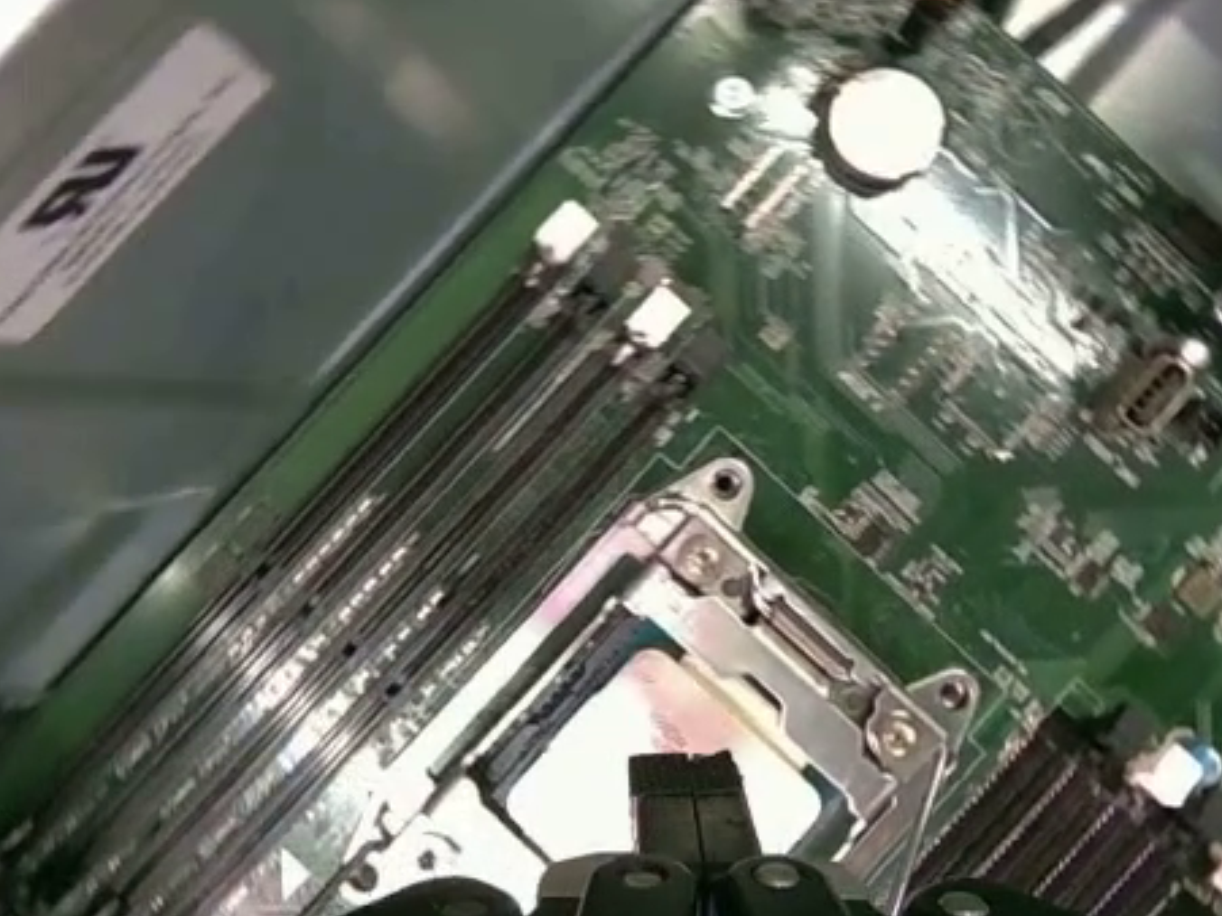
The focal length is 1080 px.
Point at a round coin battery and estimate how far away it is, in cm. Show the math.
Position in the image: (879, 123)
Edges: (874, 192), (890, 69)
Apparent size = sqrt((890 - 874)^2 + (192 - 69)^2) = 124 px
Actual size ≈ 2.2 cm
Depth = focal length * actual size / apparent size = 1080 * 2.2 / 124 = 19.2 cm
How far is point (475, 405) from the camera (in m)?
0.189
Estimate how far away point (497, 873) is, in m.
0.182
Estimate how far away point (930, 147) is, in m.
0.189
